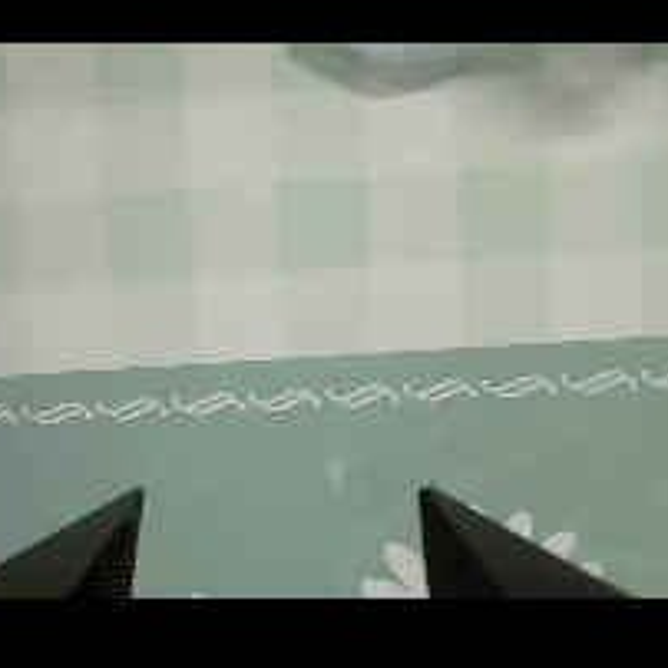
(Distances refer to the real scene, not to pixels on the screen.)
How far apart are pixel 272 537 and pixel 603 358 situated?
0.557 feet

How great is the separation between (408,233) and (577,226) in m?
0.075

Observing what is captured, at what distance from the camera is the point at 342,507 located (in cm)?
34.6

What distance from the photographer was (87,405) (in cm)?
34.2

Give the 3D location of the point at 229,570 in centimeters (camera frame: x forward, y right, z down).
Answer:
(34.4, -4.8, 10.9)

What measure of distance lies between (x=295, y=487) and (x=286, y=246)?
11.0cm

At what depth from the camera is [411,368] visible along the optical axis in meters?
0.348

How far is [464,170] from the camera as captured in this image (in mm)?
348

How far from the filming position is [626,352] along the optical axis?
351mm

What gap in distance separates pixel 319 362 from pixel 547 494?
0.392 ft

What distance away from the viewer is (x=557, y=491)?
350mm

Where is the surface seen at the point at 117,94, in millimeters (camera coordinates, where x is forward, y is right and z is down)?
(341, -98, -109)

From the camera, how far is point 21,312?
34.0 cm

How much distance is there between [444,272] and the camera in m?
0.348

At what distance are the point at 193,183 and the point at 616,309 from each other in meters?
0.198

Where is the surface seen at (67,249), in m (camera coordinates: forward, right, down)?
(0.341, -0.122, -0.039)

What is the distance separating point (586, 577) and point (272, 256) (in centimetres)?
22.9

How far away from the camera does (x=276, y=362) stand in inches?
13.59
